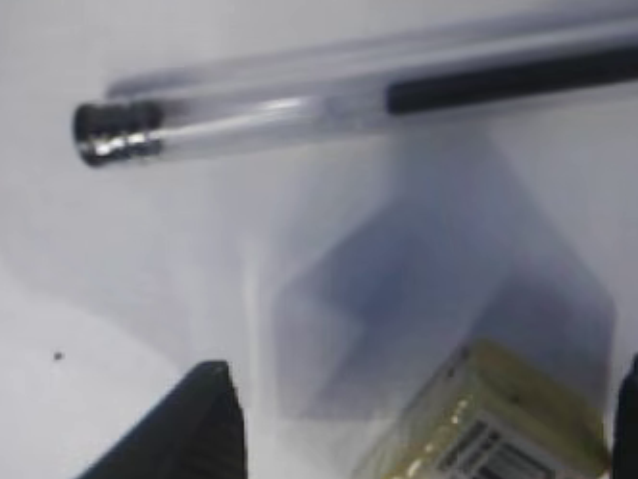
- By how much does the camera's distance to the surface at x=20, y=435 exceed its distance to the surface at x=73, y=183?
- 0.8 inches.
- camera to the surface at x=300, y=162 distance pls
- 4.6 inches.
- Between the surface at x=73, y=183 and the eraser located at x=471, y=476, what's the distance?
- 2.5 inches.
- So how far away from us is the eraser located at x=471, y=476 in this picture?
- 4.7 inches.
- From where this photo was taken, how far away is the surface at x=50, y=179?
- 4.9 inches.
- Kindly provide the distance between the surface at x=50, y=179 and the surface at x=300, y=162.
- 1.3 inches.
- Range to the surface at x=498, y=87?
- 4.2 inches.
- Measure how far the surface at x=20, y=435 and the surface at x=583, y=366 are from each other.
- 3.2 inches.
